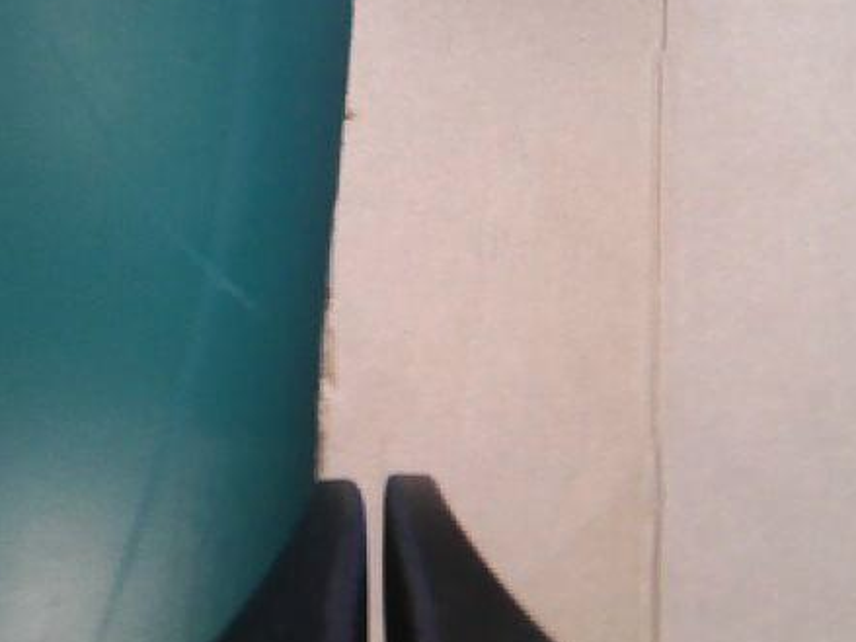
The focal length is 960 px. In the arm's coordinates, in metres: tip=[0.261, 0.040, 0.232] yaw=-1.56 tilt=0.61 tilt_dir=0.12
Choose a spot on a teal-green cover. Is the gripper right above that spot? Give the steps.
Teal-green cover: at (45, 98)
Where the gripper would land: (419, 539)
Offset right in the picture ≈ -0.118 m
Offset up in the picture ≈ 0.146 m
Picture right, in the arm's axes = (cos(yaw), sin(yaw)) = (cos(-1.56), sin(-1.56)) = (0.011, -1.000)
Picture up, in the arm's axes = (-sin(yaw), cos(yaw)) = (1.000, 0.011)
Move = offset right × picture right + offset up × picture up = -0.118 × (0.011, -1.000) + 0.146 × (1.000, 0.011) = (0.145, 0.120) m
Goal = tip + move = (0.261, 0.040) + (0.145, 0.120) = (0.406, 0.160) m
Distance to move = √(0.145² + 0.120²) = 0.188 m
Lined up (within 0.02 m)? 0.188 ≥ 0.02, so no
